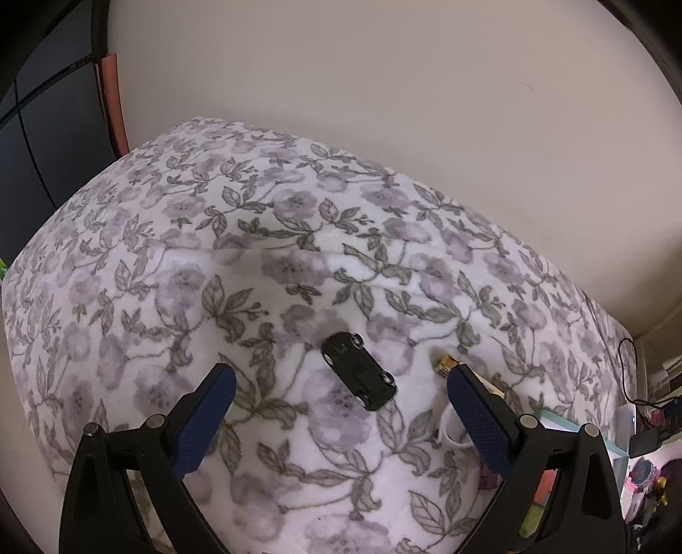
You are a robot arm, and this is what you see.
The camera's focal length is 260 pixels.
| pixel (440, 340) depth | 260 mm |
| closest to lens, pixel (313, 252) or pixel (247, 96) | Pixel (313, 252) |
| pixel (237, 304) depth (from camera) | 253 mm |
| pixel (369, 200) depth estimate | 371 mm |
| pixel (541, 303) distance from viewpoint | 311 mm |
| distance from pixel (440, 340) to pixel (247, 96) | 640 mm |
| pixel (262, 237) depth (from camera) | 308 mm |
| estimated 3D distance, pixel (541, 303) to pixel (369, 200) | 309 mm |
